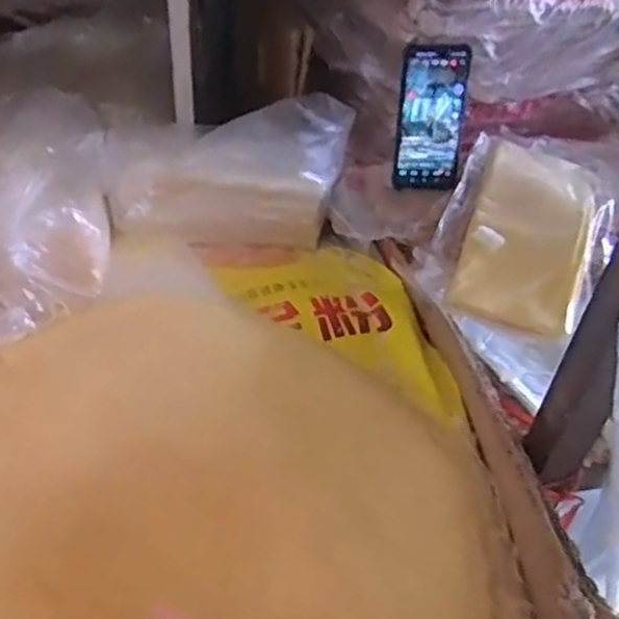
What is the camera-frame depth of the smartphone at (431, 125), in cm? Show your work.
Opposite edges: (438, 44), (424, 190)
Actual size across the line of sight: about 17.3 cm
Size in the image = sqrt((438 - 424)^2 + (190 - 44)^2) = 147 px
Focal length: about 680 px
Depth = focal length * actual size / size in the image = 680 * 17.3 / 147 = 80.0 cm
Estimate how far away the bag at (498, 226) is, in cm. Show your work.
Opposite edges: (538, 149), (488, 322)
Actual size across the line of sight: about 19.5 cm
Size in the image = sqrt((538 - 488)^2 + (322 - 149)^2) = 180 px
Depth = focal length * actual size / size in the image = 680 * 19.5 / 180 = 73.7 cm
